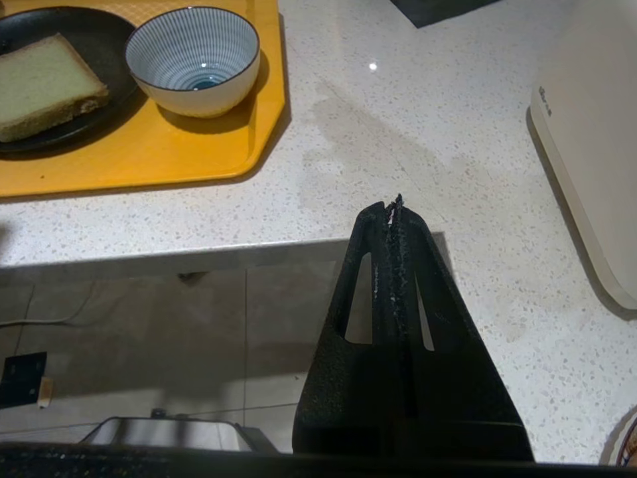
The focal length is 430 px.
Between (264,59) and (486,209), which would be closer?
(486,209)

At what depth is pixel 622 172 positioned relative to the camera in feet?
0.921

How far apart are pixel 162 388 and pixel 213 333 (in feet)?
0.609

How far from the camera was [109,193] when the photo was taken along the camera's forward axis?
39.0 cm

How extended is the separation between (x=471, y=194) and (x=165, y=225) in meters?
0.267

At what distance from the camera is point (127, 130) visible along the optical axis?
0.424 metres

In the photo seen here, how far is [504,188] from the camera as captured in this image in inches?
14.98

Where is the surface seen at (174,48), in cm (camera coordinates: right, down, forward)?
(-13.9, -18.6, 42.9)

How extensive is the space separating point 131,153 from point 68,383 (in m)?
0.980

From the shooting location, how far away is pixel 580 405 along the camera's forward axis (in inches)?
11.29

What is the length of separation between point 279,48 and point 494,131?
0.229 meters

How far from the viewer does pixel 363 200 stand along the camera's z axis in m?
0.378

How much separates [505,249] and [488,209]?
41mm

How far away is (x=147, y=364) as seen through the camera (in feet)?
3.836

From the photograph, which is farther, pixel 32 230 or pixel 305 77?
pixel 305 77

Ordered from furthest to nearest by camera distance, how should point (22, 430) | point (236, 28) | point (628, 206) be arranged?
point (22, 430), point (236, 28), point (628, 206)

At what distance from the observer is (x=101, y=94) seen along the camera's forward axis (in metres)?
0.417

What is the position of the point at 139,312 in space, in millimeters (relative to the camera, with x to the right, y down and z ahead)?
(-507, 209, 1260)

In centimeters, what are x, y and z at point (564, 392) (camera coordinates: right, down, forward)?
(17.4, 10.9, 29.1)

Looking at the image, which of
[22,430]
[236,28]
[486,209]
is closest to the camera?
[486,209]

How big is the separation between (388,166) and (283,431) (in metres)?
0.887

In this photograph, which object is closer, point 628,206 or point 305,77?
point 628,206

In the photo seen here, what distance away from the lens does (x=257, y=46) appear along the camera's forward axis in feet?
1.275
